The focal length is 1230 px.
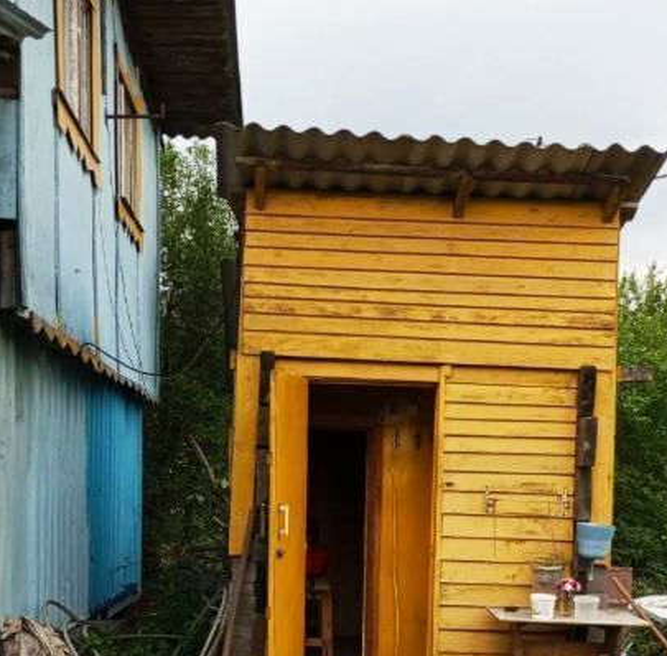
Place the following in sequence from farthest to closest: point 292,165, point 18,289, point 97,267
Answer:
point 97,267, point 292,165, point 18,289

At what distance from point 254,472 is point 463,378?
5.06ft

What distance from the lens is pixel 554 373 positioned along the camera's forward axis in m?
8.36

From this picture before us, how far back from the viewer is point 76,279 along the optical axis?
8.78 m

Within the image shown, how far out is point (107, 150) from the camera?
10504 mm

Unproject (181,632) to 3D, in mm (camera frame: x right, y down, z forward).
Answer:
(-1144, 2292, 9310)

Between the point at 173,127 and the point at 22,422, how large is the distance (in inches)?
326

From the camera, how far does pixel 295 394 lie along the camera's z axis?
817cm

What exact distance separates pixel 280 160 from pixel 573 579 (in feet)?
10.9

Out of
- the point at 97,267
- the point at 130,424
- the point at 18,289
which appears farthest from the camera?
the point at 130,424

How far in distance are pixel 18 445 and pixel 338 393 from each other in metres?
3.67

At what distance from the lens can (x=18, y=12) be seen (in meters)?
5.38

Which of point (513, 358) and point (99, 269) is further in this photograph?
point (99, 269)

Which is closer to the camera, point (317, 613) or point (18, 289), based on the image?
point (18, 289)

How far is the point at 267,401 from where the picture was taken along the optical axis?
8.11 m

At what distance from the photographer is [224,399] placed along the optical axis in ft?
53.8

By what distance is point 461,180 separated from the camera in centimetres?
805

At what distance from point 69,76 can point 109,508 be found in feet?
15.1

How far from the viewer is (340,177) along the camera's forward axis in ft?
26.7

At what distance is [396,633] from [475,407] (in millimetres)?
2411

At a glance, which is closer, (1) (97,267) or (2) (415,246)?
(2) (415,246)

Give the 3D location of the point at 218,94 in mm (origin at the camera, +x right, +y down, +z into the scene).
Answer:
(-1318, -2665, 14017)

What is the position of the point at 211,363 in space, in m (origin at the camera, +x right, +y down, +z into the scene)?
(-1.69, 0.49, 17.07)
